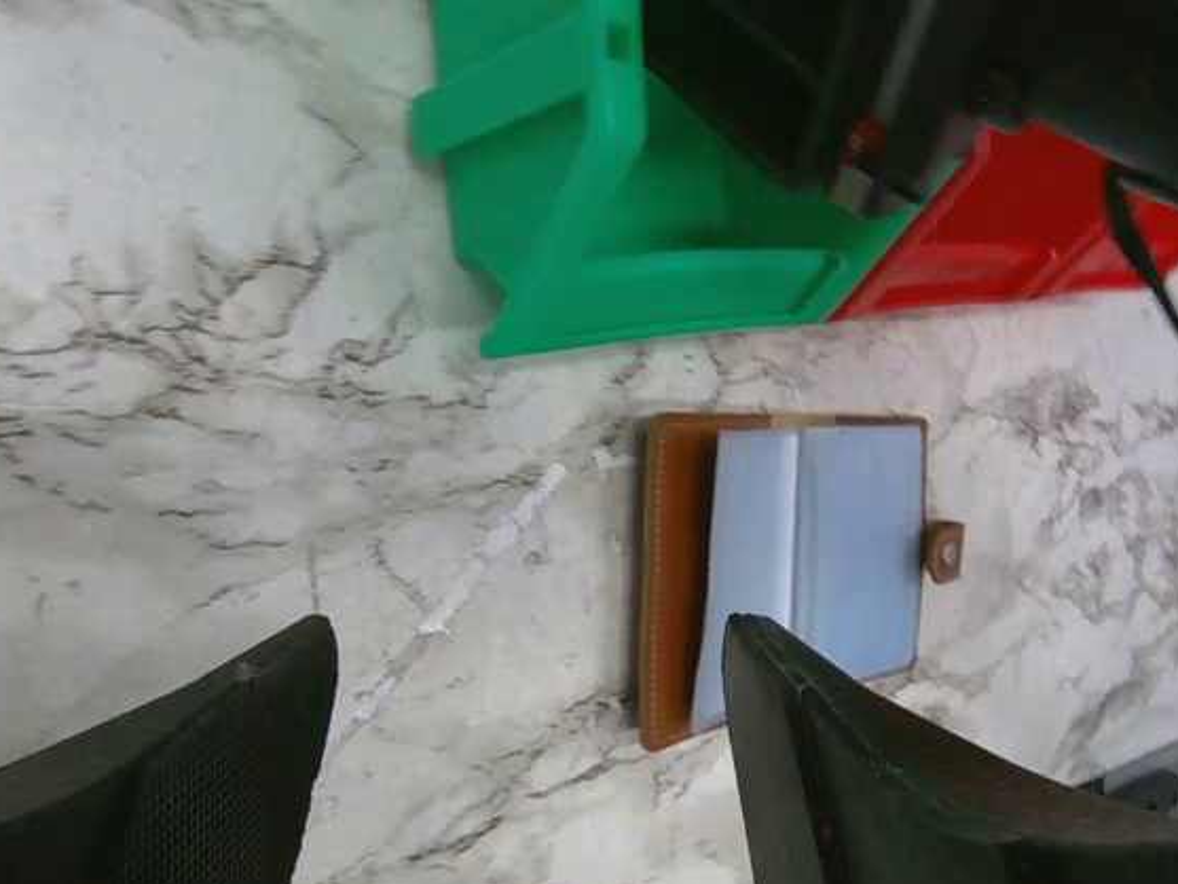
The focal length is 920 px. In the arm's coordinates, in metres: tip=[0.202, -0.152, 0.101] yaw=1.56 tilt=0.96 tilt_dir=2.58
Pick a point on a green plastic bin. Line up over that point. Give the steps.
Green plastic bin: at (635, 233)
Spot straight below the gripper: (310, 563)
Error right in the picture: about 0.099 m
Error up in the picture: about 0.090 m
Picture right, in the arm's axes = (cos(yaw), sin(yaw)) = (cos(1.56), sin(1.56)) = (0.011, 1.000)
Picture up, in the arm's axes = (-sin(yaw), cos(yaw)) = (-1.000, 0.011)
Move = error right * picture right + error up * picture up = 0.099 * (0.011, 1.000) + 0.090 * (-1.000, 0.011) = (-0.089, 0.100) m
Goal = tip + move = (0.202, -0.152) + (-0.089, 0.100) = (0.113, -0.052) m
Length of the move = sqrt((-0.089)^2 + 0.100^2) = 0.134 m
Already lined up (within 0.02 m)? 0.134 >= 0.02, so no
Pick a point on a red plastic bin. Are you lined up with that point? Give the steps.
Red plastic bin: at (1009, 242)
Spot straight below the gripper: (310, 563)
Error right in the picture: about 0.233 m
Error up in the picture: about 0.097 m
Picture right, in the arm's axes = (cos(yaw), sin(yaw)) = (cos(1.56), sin(1.56)) = (0.011, 1.000)
Picture up, in the arm's axes = (-sin(yaw), cos(yaw)) = (-1.000, 0.011)
Move = error right * picture right + error up * picture up = 0.233 * (0.011, 1.000) + 0.097 * (-1.000, 0.011) = (-0.094, 0.234) m
Goal = tip + move = (0.202, -0.152) + (-0.094, 0.234) = (0.108, 0.082) m
Length of the move = sqrt((-0.094)^2 + 0.234^2) = 0.252 m
Lined up (within 0.02 m)? 0.252 >= 0.02, so no
